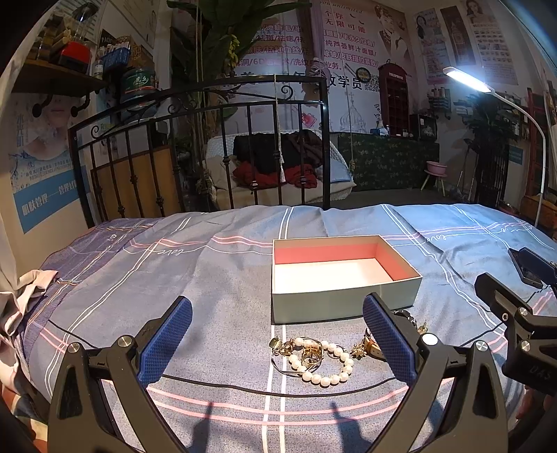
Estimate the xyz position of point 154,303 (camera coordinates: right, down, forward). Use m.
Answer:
(-0.192, 0.107, 0.282)

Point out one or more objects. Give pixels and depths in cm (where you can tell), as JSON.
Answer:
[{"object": "pearl bracelet", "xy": [326, 362]}, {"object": "open pale-green box", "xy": [343, 296], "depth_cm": 23.7}]

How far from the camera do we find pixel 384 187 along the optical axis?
2.541 meters

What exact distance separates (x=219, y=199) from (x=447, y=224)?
1338 millimetres

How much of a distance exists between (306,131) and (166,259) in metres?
1.776

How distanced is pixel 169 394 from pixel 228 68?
2.311 metres

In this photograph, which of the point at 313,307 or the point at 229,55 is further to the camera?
the point at 229,55

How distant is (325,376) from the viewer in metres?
0.176

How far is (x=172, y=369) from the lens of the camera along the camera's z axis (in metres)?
0.173

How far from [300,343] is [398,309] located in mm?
148

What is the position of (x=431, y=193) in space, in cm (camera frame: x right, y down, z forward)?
(217.0, -58.2, 242.2)

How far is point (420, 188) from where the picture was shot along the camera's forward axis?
2586mm

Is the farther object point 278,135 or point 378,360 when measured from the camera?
point 278,135

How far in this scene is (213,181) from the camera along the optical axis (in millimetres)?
1504

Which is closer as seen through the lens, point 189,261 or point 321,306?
point 321,306

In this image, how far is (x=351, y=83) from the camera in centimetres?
232.0

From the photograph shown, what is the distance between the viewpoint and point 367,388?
15.2cm

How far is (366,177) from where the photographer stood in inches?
96.61
